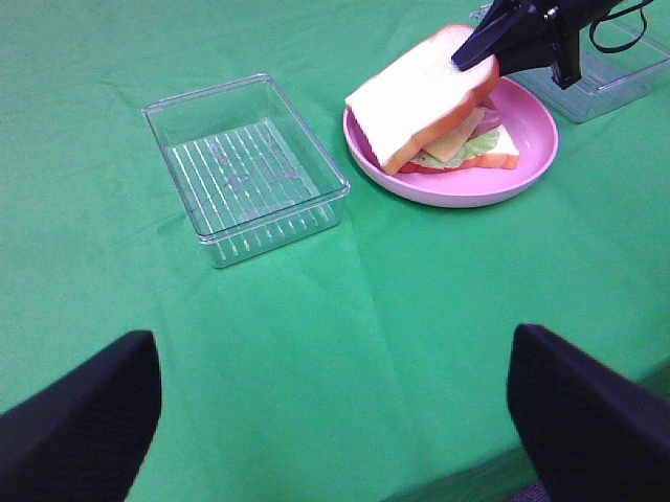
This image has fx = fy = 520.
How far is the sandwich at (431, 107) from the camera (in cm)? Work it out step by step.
Real size ~ 12.1 cm
Edge pixels: (358, 125), (487, 95)
Apparent size = sqrt((487 - 358)**2 + (125 - 95)**2) = 132 px
Distance from the camera = focal length * real size / apparent size = 520 * 12.1 / 132 = 47.7 cm
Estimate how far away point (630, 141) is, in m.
0.549
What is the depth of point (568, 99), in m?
0.566
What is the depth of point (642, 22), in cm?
70.6
